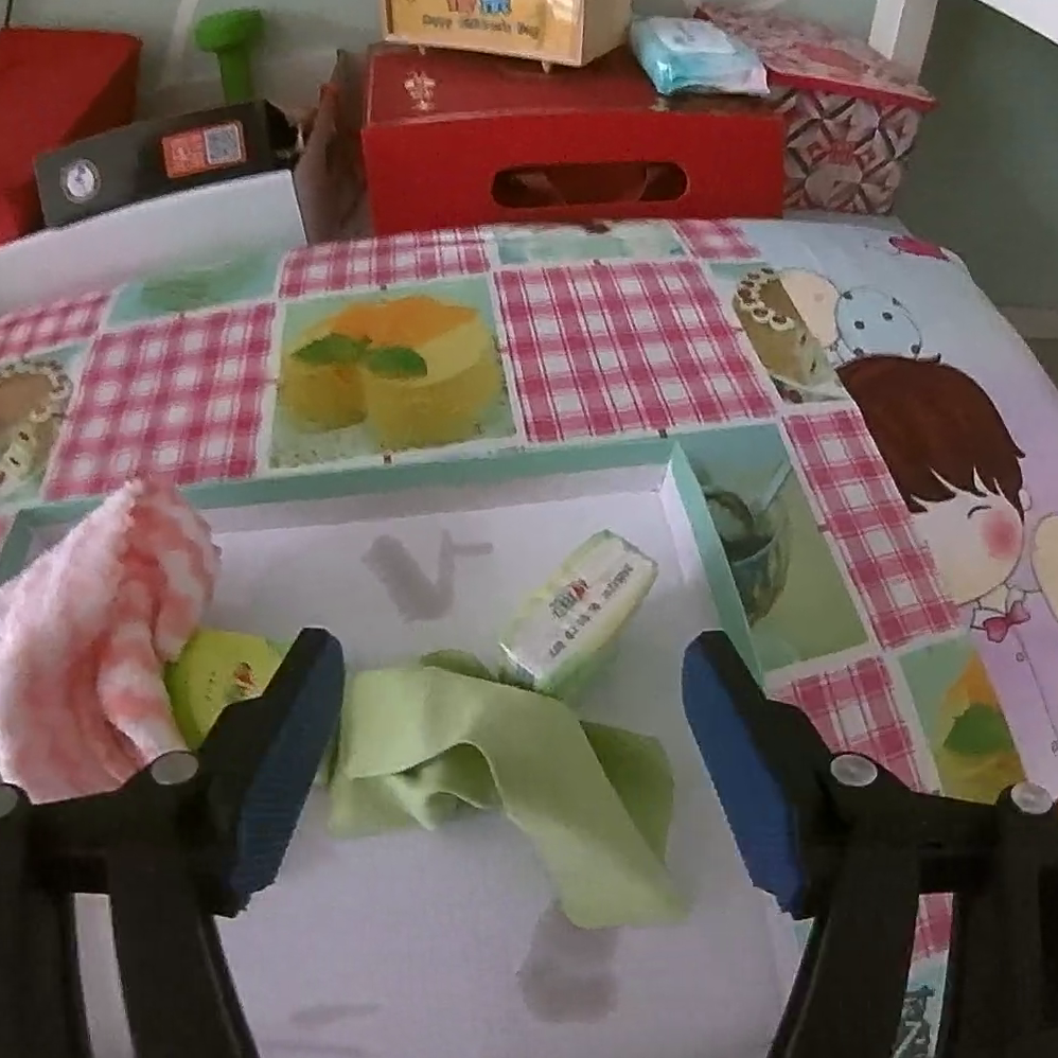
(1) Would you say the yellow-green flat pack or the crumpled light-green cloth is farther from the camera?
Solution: The yellow-green flat pack
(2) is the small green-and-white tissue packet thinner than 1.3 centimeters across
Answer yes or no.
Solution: No
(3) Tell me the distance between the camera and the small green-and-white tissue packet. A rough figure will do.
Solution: 17 centimeters
